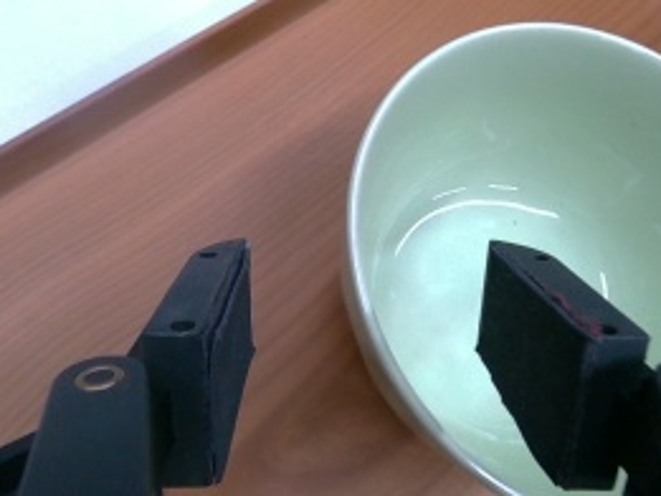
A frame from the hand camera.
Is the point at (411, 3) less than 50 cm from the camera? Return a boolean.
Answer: True
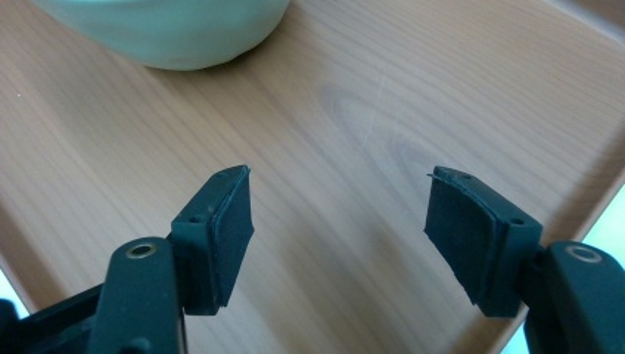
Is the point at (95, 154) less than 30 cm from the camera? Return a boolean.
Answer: True
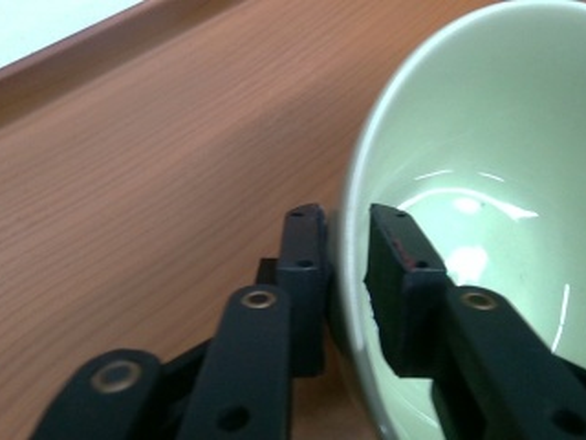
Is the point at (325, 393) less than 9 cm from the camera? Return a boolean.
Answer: False
